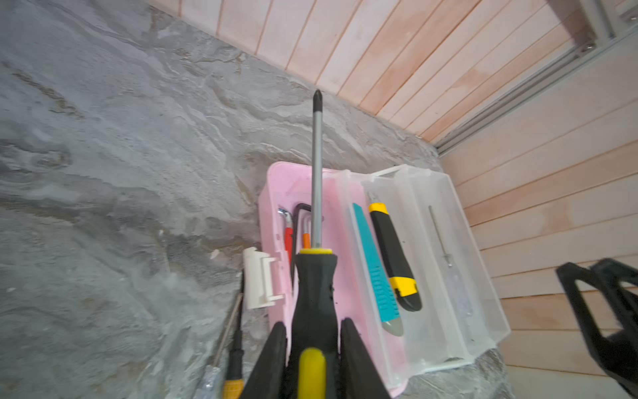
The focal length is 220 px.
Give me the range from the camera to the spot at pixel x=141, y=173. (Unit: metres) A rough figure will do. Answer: 0.27 m
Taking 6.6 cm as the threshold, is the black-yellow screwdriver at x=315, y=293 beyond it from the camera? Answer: yes
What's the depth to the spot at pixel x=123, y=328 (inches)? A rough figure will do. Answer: 8 in
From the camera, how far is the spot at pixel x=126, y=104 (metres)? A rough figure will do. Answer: 0.29 m
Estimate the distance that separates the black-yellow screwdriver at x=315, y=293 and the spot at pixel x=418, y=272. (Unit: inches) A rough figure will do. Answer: 10 in
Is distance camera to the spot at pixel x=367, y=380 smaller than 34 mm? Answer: no
